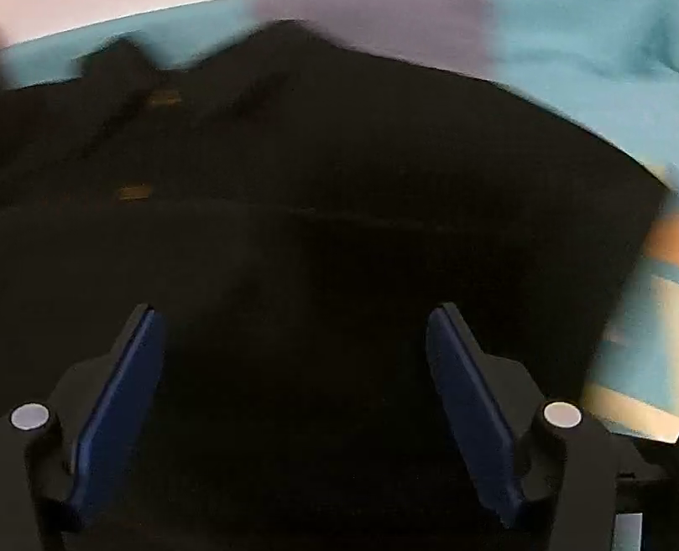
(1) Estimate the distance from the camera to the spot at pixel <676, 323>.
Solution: Approximately 6.7 in.
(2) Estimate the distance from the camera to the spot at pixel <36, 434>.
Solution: Approximately 2.7 in.
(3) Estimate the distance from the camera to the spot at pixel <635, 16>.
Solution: Approximately 10.9 in.
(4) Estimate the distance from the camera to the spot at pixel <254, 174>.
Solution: Approximately 9.0 in.
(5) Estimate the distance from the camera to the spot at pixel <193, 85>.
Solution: Approximately 10.2 in.
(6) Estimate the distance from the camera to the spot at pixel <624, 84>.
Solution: Approximately 10.1 in.
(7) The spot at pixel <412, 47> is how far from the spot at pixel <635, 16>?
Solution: Approximately 6.3 in.
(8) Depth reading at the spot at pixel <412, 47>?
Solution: Approximately 12.6 in.
